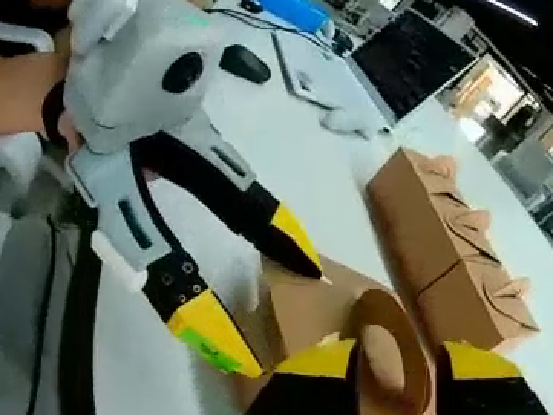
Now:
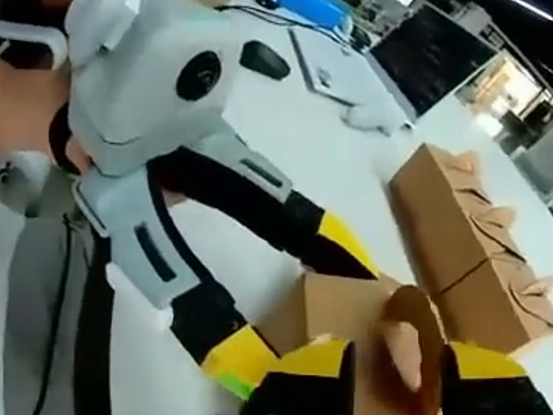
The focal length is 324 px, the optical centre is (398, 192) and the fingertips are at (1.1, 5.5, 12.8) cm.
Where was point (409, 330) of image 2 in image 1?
[384, 330]
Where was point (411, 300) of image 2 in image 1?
[380, 299]
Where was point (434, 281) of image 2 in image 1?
[410, 282]
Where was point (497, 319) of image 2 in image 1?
[470, 320]
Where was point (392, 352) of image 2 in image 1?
[370, 351]
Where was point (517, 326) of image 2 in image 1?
[490, 327]
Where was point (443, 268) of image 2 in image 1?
[419, 270]
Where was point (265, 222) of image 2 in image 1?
[226, 207]
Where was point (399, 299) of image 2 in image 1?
[369, 298]
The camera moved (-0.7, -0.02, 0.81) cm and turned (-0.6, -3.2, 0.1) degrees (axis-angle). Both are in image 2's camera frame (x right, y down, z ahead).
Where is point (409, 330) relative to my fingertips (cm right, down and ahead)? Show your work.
Same point in image 1: (384, 330)
Lens distortion: too large to triangulate
Depth ≈ 16.0 cm
Right of the camera ≈ 0.6 cm
Down from the camera ≈ 7.3 cm
From the fingertips = (right, down, depth) - fingertips = (0.6, 7.3, 16.0) - (1.1, 5.5, 12.8) = (-0.5, 1.8, 3.2) cm
Is that point where the fingertips would close? no
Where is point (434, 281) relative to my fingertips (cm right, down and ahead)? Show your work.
Same point in image 1: (410, 282)
Lens distortion: small
Without the rotation = (410, 282) rotated by (0.6, 3.2, -0.1) degrees = (428, 279)
Parallax in x = 428 - 434 = -6 px, too small to triangulate
Depth ≈ 36.1 cm
Right of the camera ≈ 4.1 cm
Down from the camera ≈ 10.2 cm
From the fingertips = (right, down, depth) - fingertips = (4.1, 10.2, 36.1) - (1.1, 5.5, 12.8) = (3.0, 4.7, 23.3) cm
Is that point where the fingertips would close? no
